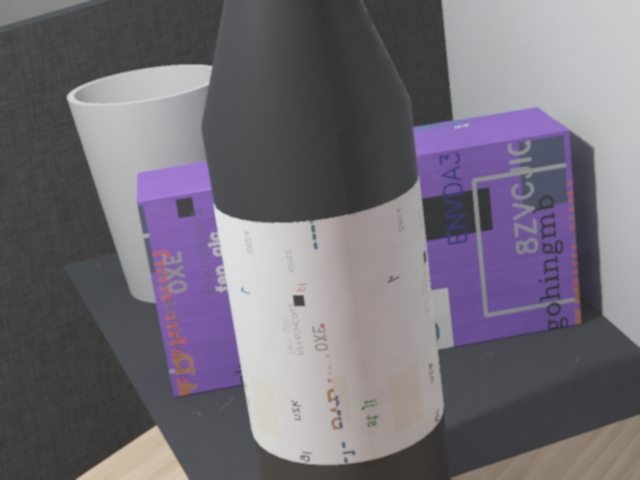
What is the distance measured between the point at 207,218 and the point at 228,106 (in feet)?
0.485

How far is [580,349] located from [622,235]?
49 mm

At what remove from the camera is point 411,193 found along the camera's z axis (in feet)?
1.121

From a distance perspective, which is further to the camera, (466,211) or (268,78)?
(466,211)

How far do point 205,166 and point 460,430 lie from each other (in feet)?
0.490

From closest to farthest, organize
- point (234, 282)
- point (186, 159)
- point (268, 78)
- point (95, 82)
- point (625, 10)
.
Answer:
point (268, 78), point (234, 282), point (625, 10), point (186, 159), point (95, 82)

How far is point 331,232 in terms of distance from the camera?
328 mm

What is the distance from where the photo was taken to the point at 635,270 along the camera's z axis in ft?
1.552

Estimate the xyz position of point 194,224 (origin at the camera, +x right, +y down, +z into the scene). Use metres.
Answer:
(-0.049, -0.006, 0.472)

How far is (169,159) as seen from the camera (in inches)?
22.04

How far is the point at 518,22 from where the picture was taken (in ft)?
1.799

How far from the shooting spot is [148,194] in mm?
470

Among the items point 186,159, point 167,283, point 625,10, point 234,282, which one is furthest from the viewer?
point 186,159

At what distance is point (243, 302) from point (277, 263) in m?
0.021

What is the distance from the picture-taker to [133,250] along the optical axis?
58.4 centimetres

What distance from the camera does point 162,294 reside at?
0.479m

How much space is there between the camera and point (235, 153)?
0.327 metres

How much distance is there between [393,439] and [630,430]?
0.114 meters

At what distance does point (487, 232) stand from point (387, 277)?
0.159 meters

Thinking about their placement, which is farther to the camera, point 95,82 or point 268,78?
point 95,82

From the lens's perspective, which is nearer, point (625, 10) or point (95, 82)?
point (625, 10)

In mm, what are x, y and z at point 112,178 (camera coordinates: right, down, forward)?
(-97, -29, 568)

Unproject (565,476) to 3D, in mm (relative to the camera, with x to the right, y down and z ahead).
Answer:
(82, 79, 404)
